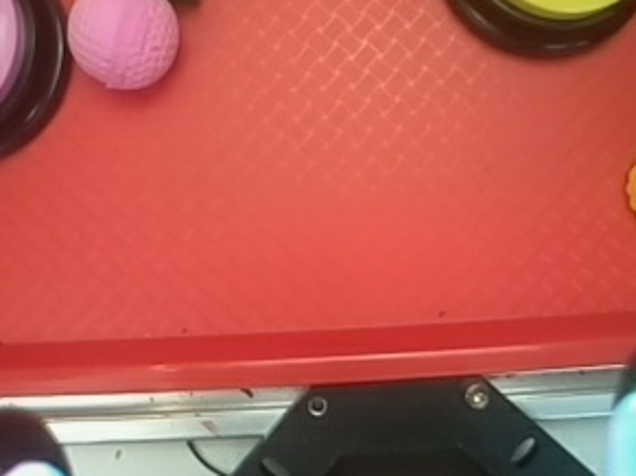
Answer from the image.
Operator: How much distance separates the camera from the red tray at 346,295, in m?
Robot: Its depth is about 0.286 m.
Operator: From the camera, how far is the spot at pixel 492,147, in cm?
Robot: 28.5 cm or so.
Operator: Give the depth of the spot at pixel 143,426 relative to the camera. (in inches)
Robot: The depth is 11.4 in.
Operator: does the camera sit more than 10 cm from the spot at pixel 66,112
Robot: yes
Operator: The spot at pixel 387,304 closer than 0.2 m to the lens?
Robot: no
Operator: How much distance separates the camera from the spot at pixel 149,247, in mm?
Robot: Roughly 287 mm from the viewpoint.
